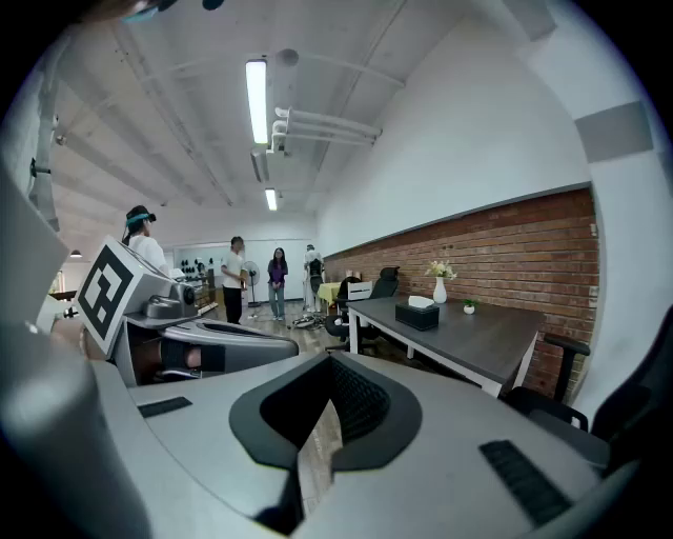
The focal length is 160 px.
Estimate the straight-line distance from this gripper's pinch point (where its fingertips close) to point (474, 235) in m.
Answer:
1.389

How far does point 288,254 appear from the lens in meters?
4.867

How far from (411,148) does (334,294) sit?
2.106 meters

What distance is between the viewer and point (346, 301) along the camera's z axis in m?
1.976

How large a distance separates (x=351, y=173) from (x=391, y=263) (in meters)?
1.803

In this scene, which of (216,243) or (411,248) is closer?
(411,248)

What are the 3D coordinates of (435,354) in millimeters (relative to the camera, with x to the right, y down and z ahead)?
(383, 307, 504)

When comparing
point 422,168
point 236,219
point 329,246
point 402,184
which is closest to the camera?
point 422,168

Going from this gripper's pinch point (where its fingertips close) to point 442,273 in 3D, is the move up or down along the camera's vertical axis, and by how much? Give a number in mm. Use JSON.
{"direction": "up", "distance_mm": 52}

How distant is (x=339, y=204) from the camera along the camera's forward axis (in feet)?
10.606

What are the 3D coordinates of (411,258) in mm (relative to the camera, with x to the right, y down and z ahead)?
(836, -159, 1621)

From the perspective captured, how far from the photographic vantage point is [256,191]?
392.8cm

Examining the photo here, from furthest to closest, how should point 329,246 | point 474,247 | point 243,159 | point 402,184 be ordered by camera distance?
point 329,246 > point 243,159 > point 402,184 > point 474,247

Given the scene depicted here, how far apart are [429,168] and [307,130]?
1619 mm

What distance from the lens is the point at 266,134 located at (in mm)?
1548

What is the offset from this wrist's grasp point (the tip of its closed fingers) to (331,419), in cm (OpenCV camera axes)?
(-1.4, 99.1, 78.8)

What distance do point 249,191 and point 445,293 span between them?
4.957m

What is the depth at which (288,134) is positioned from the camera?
1544mm

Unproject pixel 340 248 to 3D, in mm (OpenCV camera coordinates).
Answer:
(115, -508, 3321)

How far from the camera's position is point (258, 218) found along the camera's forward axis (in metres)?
4.681

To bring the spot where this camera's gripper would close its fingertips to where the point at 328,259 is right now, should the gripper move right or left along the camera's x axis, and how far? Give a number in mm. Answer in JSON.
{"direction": "left", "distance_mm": 176}

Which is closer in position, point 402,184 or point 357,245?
point 402,184

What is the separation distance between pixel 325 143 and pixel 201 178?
10.423ft

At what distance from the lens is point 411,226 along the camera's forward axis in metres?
1.426

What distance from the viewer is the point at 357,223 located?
254.1cm

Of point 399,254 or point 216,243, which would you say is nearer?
point 399,254

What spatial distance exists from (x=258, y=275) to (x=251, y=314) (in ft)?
4.487
